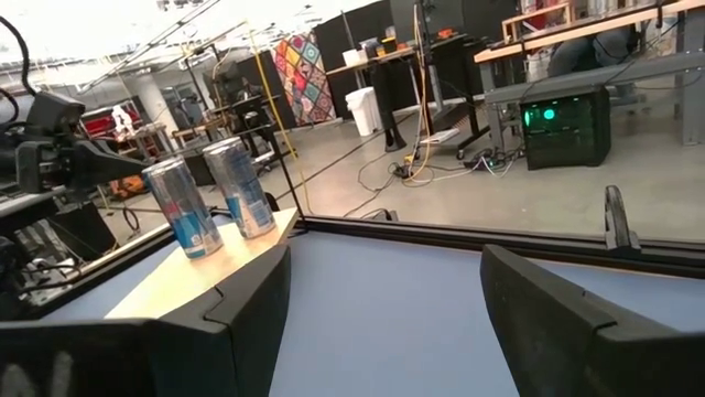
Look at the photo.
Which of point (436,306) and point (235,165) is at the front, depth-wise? Point (436,306).
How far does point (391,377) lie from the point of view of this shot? About 27.6 cm.
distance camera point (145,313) About 40.5 cm.
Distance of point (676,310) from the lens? About 25.7 cm.
